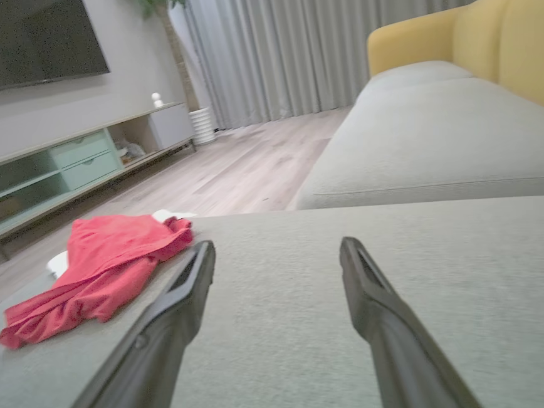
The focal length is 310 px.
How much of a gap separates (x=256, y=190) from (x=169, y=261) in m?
1.320

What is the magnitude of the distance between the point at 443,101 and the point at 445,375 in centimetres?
103.9

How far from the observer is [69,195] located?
197.6 centimetres

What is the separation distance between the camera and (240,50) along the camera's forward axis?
366.4 cm

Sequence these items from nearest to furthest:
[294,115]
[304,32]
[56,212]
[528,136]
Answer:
[528,136], [56,212], [304,32], [294,115]

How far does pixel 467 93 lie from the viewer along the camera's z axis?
97.5cm

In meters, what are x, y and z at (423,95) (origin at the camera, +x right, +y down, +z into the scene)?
(0.524, -0.375, 1.090)

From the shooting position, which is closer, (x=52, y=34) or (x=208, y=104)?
(x=52, y=34)

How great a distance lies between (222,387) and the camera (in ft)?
0.667

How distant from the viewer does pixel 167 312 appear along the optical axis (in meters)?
0.077

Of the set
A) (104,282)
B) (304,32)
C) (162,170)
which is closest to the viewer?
(104,282)

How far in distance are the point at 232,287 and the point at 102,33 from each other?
313.5 cm

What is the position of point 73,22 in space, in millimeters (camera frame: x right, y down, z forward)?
(-1481, -1353, 2353)

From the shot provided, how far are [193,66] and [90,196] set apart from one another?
2.077 metres

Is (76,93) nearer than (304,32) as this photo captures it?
Yes

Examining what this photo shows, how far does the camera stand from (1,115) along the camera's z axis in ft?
6.374

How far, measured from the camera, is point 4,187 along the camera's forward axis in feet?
5.893

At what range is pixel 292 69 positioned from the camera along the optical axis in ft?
11.710

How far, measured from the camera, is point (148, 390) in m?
0.060

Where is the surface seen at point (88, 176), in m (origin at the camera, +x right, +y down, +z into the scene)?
(-1.242, -0.185, 2.098)

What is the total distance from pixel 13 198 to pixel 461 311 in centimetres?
233.9

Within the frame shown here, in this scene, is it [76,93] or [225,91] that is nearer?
[76,93]

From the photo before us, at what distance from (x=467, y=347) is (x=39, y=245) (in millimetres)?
2143
